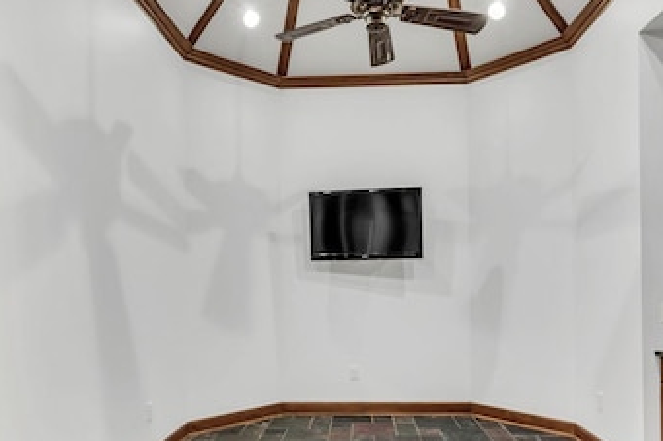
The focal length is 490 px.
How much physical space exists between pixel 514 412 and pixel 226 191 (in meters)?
3.22

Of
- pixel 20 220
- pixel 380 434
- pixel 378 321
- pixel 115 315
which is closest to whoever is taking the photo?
pixel 20 220

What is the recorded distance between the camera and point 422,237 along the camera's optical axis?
4660mm

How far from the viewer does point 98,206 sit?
295 centimetres

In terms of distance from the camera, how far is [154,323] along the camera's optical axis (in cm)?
349

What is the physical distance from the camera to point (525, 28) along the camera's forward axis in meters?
4.23

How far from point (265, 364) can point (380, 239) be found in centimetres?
158

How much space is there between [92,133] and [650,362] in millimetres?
3633

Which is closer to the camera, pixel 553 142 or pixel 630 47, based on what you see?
pixel 630 47

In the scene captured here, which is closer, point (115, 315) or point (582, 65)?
point (115, 315)

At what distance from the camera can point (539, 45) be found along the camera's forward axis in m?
4.34

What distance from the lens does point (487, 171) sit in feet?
15.2

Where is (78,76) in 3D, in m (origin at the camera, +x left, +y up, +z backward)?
(1.37, 0.75, -2.84)

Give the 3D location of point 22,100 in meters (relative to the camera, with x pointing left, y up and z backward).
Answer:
(1.40, 0.52, -2.35)

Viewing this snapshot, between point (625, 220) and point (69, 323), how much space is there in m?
3.43

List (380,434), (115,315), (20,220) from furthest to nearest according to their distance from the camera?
(380,434) > (115,315) > (20,220)

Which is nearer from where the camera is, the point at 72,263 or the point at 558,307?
the point at 72,263

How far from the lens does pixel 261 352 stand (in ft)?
14.8

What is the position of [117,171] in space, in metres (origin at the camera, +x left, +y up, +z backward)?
(1.36, 0.28, -3.23)

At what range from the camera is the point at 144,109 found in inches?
143

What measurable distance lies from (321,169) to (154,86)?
1.68 meters

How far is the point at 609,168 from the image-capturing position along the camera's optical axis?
3.50 meters

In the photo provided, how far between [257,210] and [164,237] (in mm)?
1102
